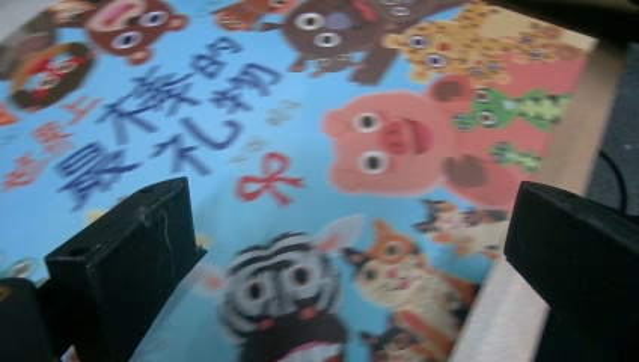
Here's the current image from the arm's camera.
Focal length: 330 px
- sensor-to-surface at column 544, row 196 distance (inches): 2.8
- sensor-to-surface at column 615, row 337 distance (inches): 2.3
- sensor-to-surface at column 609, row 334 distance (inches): 2.3
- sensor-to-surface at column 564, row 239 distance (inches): 2.7
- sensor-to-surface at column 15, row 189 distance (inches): 5.7
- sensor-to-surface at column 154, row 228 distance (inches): 2.7
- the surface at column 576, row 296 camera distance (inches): 2.6
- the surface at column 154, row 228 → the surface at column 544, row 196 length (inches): 3.4
